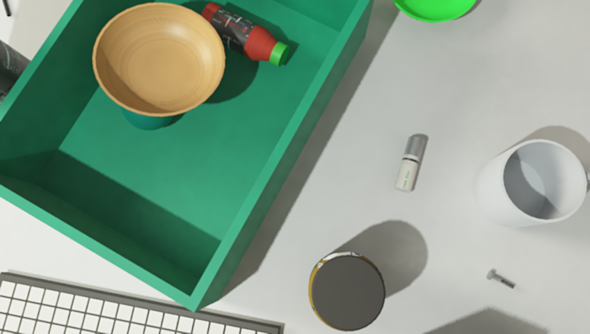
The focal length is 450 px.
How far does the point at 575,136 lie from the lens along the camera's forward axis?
58.5cm

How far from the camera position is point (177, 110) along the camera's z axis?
1.719ft

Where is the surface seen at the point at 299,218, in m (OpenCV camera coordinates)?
(0.006, 0.065, 0.578)

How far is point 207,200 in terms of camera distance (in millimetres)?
583

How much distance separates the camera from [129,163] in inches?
23.50

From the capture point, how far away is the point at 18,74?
54.1 cm

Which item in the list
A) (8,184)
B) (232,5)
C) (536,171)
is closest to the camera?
(8,184)

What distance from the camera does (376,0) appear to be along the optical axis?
633 mm

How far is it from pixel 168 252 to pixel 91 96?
23.9cm

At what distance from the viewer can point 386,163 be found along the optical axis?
0.587 meters

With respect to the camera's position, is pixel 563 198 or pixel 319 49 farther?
pixel 319 49

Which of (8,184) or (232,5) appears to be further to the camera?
(232,5)

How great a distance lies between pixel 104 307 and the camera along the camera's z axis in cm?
54.8

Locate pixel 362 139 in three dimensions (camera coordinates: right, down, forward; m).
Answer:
(0.089, -0.036, 0.595)

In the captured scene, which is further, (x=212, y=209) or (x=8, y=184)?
(x=212, y=209)

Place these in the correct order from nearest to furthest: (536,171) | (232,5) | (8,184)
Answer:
(8,184)
(536,171)
(232,5)

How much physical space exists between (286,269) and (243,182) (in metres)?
0.124

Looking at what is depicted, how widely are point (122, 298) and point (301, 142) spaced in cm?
29.1

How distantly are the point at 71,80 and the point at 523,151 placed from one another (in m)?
0.561

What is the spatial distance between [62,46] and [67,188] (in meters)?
0.184

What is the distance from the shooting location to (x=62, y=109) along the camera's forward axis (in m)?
0.575

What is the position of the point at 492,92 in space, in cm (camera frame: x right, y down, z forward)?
(26.4, -9.9, 60.1)

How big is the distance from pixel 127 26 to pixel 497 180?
1.529 ft
